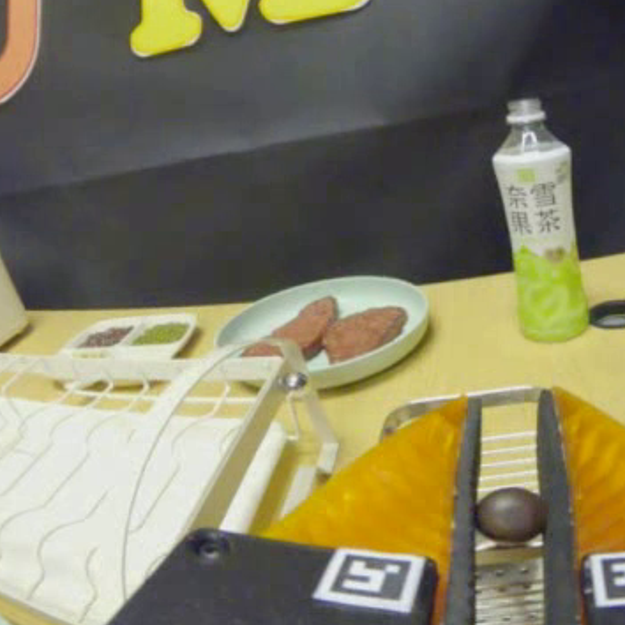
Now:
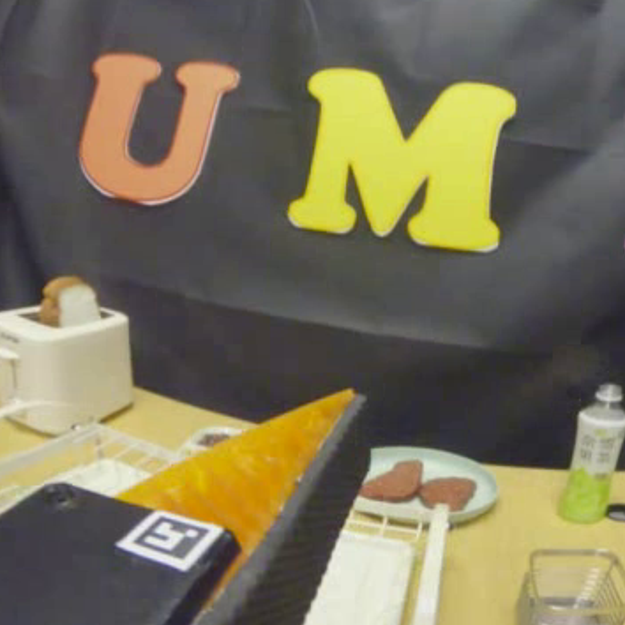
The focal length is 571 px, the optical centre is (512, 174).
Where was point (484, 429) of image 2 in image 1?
[421, 235]
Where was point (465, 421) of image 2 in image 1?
[393, 229]
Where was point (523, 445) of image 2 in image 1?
[472, 244]
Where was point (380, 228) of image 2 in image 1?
[230, 22]
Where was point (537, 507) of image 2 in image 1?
[490, 329]
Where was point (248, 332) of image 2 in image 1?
[129, 199]
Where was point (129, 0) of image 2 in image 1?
out of view
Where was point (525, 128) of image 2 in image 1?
out of view
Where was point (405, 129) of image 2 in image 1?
out of view
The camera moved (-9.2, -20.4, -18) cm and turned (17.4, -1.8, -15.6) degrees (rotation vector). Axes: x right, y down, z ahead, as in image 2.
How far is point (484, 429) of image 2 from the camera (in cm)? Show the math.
Same point in image 1: (421, 235)
Lens distortion: too large to triangulate
Estimated depth ≈ 85.4 cm
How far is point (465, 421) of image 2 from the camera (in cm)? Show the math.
Same point in image 1: (393, 229)
Lens distortion: too large to triangulate
Estimated depth ≈ 85.3 cm
